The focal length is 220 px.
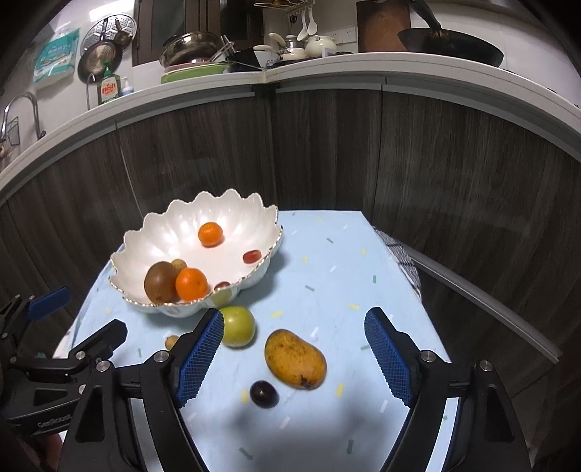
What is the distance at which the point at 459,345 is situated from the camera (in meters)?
0.391

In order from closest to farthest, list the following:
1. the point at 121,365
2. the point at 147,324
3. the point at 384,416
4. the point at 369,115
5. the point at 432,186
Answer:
the point at 384,416 → the point at 121,365 → the point at 147,324 → the point at 432,186 → the point at 369,115

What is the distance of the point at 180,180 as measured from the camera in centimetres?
52.9

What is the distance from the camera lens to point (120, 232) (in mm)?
469

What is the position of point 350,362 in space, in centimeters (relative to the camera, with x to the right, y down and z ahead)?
(6.0, 11.9, 21.2)

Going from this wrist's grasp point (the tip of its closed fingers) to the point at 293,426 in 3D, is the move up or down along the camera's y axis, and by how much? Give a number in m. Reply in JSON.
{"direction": "down", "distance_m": 0.128}

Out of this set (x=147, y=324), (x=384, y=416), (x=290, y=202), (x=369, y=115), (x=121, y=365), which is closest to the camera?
(x=384, y=416)

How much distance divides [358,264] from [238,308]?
19.3cm

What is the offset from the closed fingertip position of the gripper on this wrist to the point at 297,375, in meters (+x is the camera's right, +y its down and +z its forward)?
(0.003, 0.076, 0.049)

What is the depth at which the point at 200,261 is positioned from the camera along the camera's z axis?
35.2 cm

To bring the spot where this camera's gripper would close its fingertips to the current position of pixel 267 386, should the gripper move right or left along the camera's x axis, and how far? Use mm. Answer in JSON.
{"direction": "left", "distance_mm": 26}

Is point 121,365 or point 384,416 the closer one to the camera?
point 384,416

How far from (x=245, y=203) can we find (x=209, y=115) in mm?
319

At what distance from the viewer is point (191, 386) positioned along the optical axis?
70mm

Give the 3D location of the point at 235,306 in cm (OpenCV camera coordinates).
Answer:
(-6.3, 6.2, 23.3)

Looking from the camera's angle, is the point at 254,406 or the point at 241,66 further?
the point at 241,66

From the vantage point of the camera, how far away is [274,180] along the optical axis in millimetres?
732

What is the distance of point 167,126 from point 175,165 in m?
0.111

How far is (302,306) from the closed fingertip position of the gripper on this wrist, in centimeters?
15.6

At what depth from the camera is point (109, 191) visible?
40.5cm

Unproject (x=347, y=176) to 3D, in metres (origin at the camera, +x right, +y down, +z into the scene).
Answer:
(0.124, -0.170, 0.488)

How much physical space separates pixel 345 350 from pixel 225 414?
0.146 meters

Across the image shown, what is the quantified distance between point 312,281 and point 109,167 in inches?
21.12

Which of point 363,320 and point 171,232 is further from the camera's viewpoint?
point 171,232

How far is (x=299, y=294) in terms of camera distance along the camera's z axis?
296 mm

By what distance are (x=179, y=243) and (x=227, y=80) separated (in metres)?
0.439

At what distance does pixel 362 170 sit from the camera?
444mm
